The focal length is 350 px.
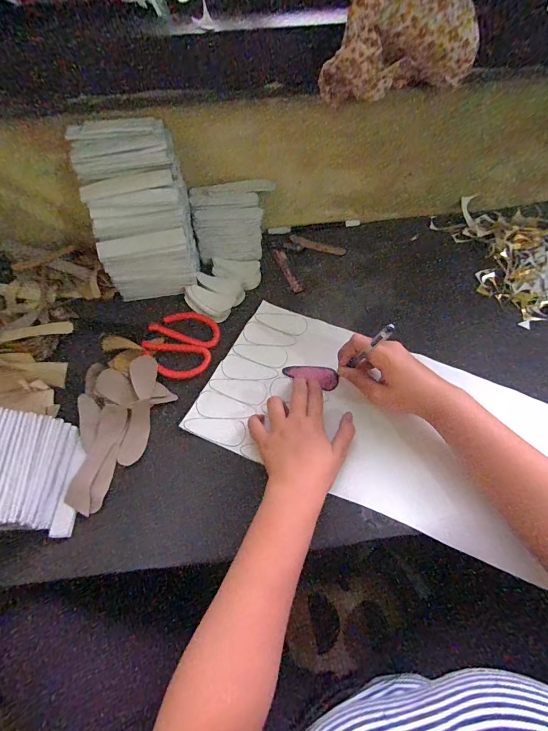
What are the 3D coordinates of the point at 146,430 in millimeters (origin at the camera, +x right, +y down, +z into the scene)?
(-150, 76, 409)

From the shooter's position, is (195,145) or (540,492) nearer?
(540,492)

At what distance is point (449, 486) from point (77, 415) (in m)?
0.428

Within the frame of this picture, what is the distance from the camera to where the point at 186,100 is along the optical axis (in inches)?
16.22

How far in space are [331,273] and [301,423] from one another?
0.253m

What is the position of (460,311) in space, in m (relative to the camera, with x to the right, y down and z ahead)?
(0.270, -0.078, 0.504)

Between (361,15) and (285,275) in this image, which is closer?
(361,15)

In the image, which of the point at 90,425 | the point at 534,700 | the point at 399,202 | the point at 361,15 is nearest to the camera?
the point at 534,700

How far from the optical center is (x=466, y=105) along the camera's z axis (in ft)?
1.446

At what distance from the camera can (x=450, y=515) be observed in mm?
369

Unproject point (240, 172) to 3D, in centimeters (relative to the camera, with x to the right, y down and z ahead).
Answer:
(-4.6, -26.3, 47.5)

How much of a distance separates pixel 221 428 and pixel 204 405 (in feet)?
0.116

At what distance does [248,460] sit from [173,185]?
0.334 metres

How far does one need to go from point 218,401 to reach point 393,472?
0.218 metres

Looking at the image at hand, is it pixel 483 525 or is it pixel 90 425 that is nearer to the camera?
pixel 483 525

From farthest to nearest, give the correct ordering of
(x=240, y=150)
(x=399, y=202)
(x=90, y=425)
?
(x=399, y=202), (x=240, y=150), (x=90, y=425)

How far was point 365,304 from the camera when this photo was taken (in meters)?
0.492

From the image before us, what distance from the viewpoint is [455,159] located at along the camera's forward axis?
19.71 inches

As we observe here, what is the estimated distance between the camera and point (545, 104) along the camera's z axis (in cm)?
47.3

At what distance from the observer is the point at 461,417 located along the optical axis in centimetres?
36.7

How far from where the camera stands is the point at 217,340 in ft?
1.511

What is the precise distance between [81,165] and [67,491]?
361mm

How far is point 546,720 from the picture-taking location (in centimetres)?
22.5
